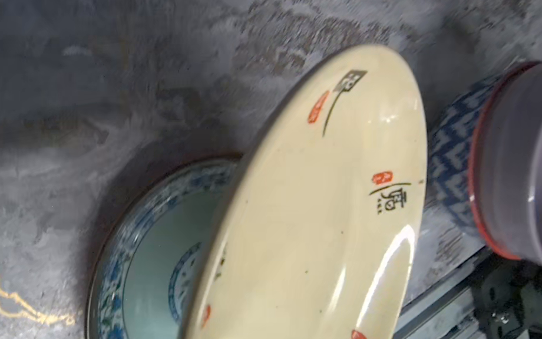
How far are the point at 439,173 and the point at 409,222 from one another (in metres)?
0.10

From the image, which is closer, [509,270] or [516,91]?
[516,91]

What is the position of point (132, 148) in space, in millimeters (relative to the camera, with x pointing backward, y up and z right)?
(-203, 11, -76)

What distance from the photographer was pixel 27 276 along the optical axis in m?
0.18

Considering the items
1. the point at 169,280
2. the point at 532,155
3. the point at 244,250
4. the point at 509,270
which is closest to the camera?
the point at 244,250

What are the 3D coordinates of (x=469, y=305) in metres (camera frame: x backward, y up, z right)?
(-0.374, -0.104, 0.156)

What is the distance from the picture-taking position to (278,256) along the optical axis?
0.14m

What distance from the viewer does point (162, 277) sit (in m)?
0.21

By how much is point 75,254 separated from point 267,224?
4.79 inches

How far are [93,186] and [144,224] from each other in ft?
0.11

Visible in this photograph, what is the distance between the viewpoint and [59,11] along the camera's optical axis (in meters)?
0.17

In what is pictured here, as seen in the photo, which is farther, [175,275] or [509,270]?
[509,270]

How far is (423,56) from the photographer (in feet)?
1.04

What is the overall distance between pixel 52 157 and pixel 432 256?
29.0cm

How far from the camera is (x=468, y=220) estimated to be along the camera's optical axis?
0.28 meters

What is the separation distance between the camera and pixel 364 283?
189 mm

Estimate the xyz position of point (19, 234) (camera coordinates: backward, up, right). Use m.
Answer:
(-0.175, -0.030, -0.125)

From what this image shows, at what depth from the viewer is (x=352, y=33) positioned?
278mm

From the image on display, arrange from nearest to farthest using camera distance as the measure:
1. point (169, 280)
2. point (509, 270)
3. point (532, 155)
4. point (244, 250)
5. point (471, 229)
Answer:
point (244, 250) → point (169, 280) → point (532, 155) → point (471, 229) → point (509, 270)

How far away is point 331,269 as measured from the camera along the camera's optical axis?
17.2 cm

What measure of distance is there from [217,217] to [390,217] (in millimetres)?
122

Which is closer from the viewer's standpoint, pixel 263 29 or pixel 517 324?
pixel 263 29

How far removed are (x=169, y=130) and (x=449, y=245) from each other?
249 millimetres
